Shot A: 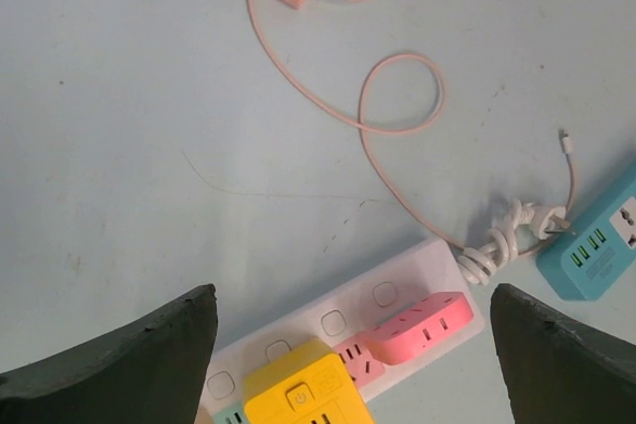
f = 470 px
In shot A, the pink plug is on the right.
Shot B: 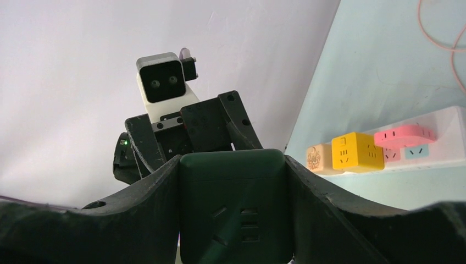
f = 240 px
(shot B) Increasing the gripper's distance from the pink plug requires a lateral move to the left.
